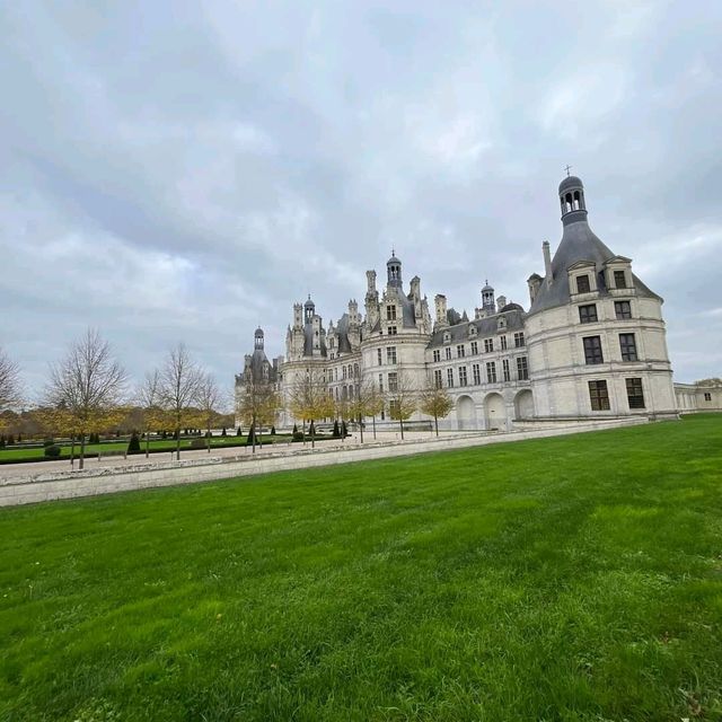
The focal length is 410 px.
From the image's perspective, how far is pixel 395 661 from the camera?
3.20m

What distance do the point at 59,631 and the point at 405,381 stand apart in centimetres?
5044

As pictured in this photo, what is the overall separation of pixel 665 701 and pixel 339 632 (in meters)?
2.39

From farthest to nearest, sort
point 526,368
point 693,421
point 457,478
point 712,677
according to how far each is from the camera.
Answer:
point 526,368 → point 693,421 → point 457,478 → point 712,677

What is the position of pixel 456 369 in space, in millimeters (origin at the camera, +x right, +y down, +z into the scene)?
(12609, 1119, 54094)

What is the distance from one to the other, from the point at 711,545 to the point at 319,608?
500 cm

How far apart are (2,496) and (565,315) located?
1574 inches

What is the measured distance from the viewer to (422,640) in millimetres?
3422

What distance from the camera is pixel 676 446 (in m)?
15.0

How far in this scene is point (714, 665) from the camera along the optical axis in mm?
2963

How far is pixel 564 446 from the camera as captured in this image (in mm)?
18375

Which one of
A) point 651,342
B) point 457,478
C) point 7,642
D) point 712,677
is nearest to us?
point 712,677

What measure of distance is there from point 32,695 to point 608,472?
11.7m

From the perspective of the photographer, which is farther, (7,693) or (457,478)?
(457,478)

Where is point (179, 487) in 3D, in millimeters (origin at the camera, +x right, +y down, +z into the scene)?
(-6070, 4255, 13711)

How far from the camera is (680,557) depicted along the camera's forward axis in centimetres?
486

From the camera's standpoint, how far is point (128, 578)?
206 inches

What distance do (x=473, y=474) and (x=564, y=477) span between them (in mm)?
2474

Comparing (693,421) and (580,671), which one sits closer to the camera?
(580,671)

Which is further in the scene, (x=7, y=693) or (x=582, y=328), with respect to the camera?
(x=582, y=328)

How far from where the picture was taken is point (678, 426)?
2473 cm

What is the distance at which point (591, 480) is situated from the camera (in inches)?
384

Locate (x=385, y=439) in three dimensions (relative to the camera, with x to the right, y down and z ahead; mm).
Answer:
(2265, 7321, 38188)
